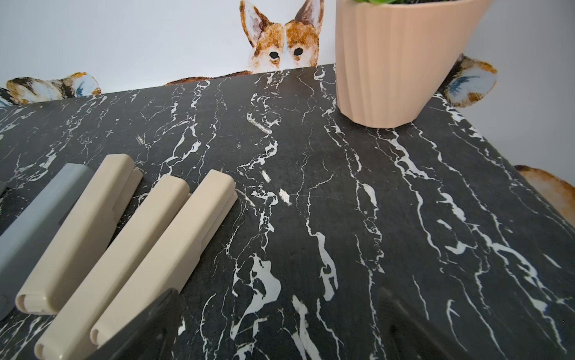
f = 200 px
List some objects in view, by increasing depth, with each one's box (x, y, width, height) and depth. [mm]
1. beige plastic case: [34, 176, 156, 184], 128 mm
2. beige plastic case: [90, 170, 147, 177], 147 mm
3. beige plastic case: [16, 154, 126, 161], 177 mm
4. pink plant pot: [336, 0, 156, 128], 179 mm

